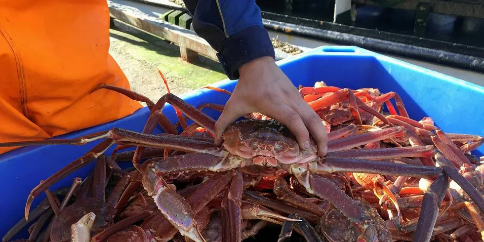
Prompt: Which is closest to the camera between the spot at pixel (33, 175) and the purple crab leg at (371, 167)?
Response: That would be the purple crab leg at (371, 167).

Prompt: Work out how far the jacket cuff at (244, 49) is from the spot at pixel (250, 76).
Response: Around 1.7 inches.

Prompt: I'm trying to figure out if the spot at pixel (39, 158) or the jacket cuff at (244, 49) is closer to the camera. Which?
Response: The jacket cuff at (244, 49) is the nearer one.

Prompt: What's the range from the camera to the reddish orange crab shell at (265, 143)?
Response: About 27.9 inches.

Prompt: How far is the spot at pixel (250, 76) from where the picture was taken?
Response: The spot at pixel (250, 76) sits about 28.0 inches away.

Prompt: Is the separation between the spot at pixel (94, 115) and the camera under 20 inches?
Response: no

